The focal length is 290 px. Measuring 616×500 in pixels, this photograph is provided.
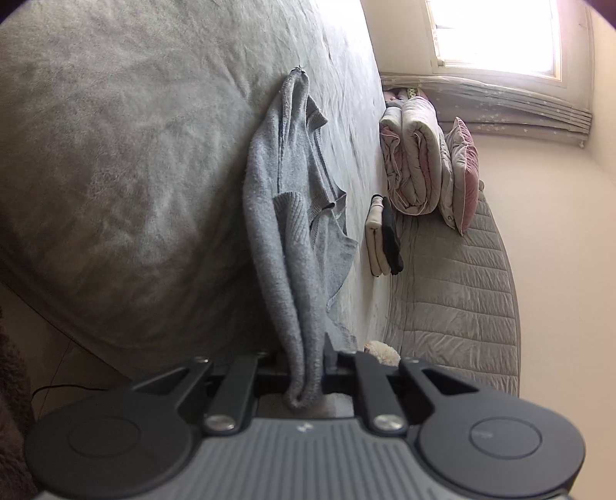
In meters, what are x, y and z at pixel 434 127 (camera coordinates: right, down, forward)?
(0.617, -0.678, 1.137)

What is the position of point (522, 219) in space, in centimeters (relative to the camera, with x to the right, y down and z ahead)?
(140.8, -32.6, 143.5)

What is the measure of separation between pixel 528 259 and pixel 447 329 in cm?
75.4

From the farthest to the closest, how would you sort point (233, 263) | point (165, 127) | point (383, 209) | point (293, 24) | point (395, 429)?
point (383, 209) → point (293, 24) → point (233, 263) → point (165, 127) → point (395, 429)

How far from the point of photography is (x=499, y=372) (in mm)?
919

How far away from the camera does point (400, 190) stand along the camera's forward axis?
130.1 centimetres

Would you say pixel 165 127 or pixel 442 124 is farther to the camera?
pixel 442 124

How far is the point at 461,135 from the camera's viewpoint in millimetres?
1309

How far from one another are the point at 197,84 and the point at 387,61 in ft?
8.53

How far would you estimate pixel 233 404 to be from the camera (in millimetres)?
69

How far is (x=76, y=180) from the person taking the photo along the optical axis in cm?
9.9

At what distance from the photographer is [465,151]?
1203mm

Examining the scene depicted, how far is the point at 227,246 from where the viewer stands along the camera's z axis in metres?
0.21

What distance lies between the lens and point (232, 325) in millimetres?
216

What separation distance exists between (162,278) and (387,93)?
249.6cm

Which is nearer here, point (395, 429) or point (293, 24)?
point (395, 429)

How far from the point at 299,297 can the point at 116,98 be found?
0.470 feet

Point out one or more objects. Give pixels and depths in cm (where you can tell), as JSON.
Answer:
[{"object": "grey knit sweater", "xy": [285, 230], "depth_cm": 15.7}, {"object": "grey bed cover", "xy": [115, 173], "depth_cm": 11.9}, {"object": "quilted grey headboard", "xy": [454, 300], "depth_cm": 114.0}, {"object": "rolled pink-and-white duvet", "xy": [414, 162], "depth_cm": 117.7}, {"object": "pink pillow", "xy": [464, 173], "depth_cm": 111.6}, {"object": "bright window", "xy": [496, 34]}]
